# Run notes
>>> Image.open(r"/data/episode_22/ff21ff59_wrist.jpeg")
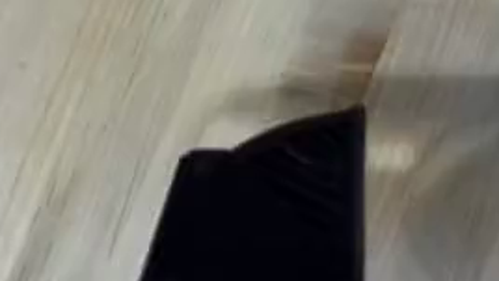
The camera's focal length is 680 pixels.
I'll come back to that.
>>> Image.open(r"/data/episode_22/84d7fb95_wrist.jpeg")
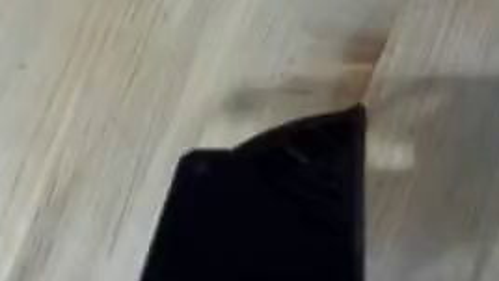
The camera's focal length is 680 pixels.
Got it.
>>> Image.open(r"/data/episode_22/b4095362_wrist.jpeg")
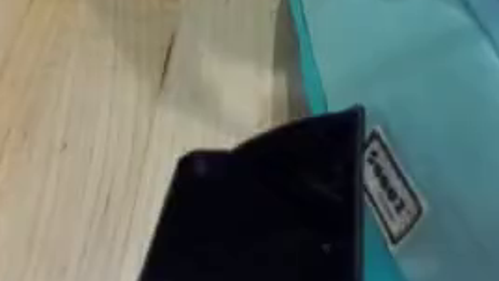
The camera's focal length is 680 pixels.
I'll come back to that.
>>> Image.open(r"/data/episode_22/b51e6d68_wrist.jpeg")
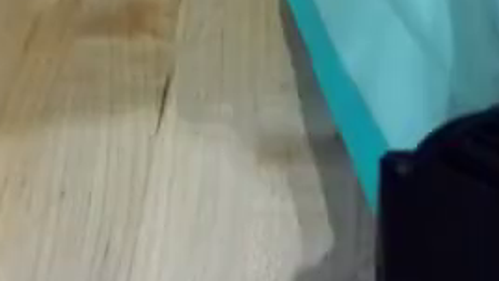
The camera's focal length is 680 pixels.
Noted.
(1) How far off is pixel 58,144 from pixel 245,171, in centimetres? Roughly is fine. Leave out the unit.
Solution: 8
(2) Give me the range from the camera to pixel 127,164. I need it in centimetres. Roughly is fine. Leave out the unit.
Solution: 31
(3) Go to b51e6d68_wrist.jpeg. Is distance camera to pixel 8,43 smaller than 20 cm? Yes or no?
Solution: No
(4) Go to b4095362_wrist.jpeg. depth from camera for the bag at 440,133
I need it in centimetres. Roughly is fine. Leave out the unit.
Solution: 20
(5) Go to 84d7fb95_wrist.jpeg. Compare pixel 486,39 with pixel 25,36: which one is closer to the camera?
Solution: pixel 486,39
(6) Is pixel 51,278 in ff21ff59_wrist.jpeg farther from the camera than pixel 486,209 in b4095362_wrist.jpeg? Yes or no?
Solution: Yes
